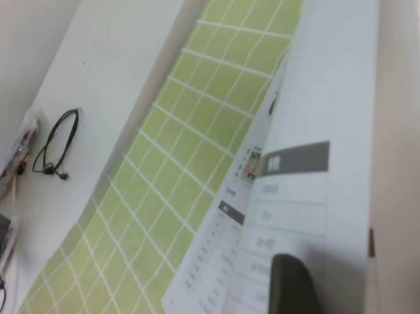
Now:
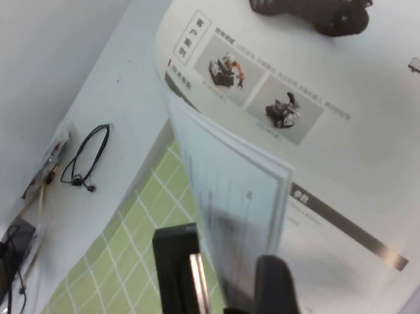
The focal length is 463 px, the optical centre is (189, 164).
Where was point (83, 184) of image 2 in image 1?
[56, 172]
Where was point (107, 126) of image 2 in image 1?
[76, 111]
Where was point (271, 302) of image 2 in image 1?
on the gripper
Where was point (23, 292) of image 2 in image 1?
[2, 287]
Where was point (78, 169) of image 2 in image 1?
[49, 157]
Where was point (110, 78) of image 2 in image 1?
[76, 60]
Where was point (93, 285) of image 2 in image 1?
[72, 275]
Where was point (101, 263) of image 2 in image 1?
[78, 252]
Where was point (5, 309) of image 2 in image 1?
out of view
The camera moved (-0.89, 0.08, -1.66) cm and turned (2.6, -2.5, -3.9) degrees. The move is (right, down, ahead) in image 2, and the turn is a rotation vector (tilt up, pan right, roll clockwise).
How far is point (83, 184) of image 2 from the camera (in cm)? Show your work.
Match in image 1: (56, 172)
Lens distortion: small
Without the rotation = (56, 172) rotated by (-2.6, 2.5, 3.9) degrees = (76, 185)
Shift in x = 76 - 83 = -7 px, too small to triangulate
Depth by eye: about 82.3 cm
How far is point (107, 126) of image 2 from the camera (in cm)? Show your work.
Match in image 1: (76, 111)
Lens distortion: small
Without the rotation = (76, 111) rotated by (-2.6, 2.5, 3.9) degrees = (101, 126)
Shift in x = 101 - 107 = -6 px, too small to triangulate
Depth by eye: about 88.1 cm
